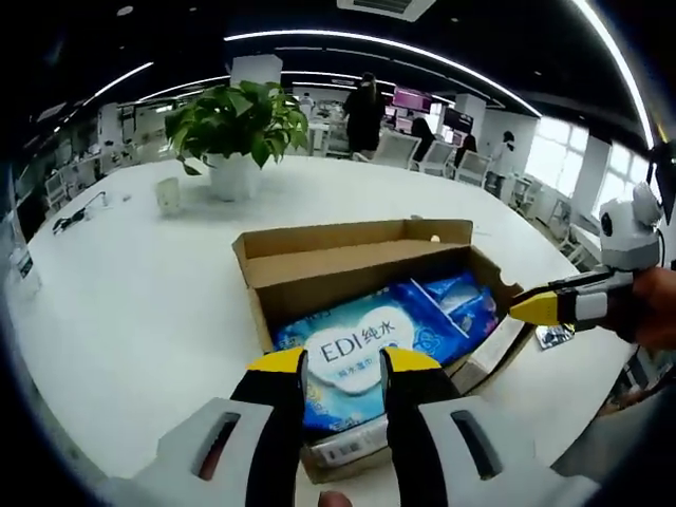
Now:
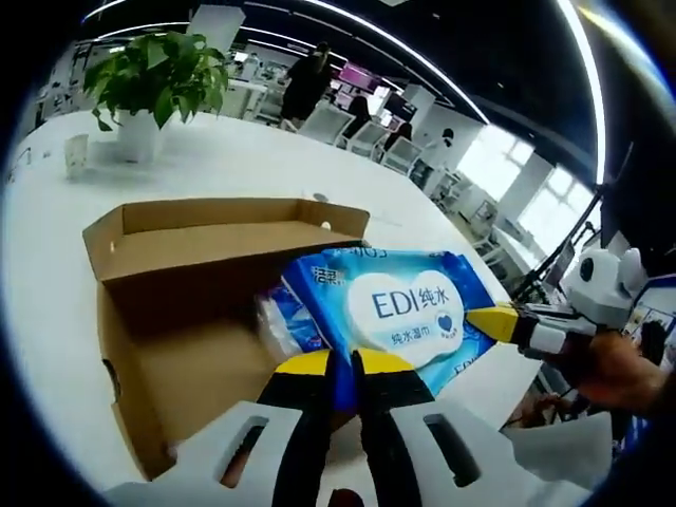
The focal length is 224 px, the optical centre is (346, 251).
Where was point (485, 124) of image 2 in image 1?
[538, 117]
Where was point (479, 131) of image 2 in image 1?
[535, 127]
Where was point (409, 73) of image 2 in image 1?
[453, 83]
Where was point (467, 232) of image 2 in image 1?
[549, 236]
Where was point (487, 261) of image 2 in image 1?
[572, 261]
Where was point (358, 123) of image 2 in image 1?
[425, 144]
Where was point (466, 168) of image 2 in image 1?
[533, 169]
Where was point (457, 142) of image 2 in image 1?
[519, 143]
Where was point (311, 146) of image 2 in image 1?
[390, 173]
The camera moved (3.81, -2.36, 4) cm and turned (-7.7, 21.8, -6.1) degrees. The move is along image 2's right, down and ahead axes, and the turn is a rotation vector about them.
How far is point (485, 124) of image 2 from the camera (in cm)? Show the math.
Same point in image 1: (538, 117)
Lens distortion: too large to triangulate
Depth ≈ 440.5 cm
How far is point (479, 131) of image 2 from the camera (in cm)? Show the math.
Same point in image 1: (535, 127)
Lens distortion: too large to triangulate
Depth ≈ 458.5 cm
